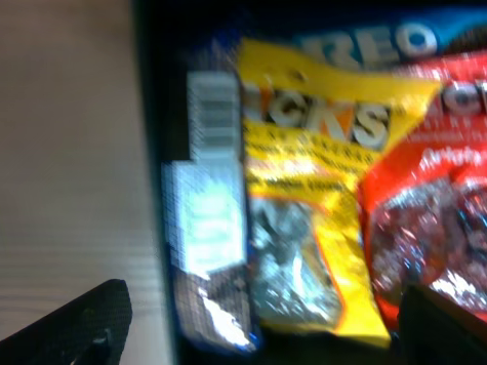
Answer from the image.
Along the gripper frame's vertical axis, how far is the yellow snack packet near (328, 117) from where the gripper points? 3.3cm up.
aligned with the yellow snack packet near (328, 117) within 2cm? No.
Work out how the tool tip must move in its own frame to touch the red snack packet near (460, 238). 9.4cm right; 2.0cm down; 5.7cm forward.
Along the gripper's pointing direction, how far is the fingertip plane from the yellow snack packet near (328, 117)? 7.3cm.
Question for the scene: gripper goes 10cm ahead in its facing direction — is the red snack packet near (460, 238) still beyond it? No.
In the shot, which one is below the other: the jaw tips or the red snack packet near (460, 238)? The jaw tips.
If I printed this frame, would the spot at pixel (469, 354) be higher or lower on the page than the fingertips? Lower.
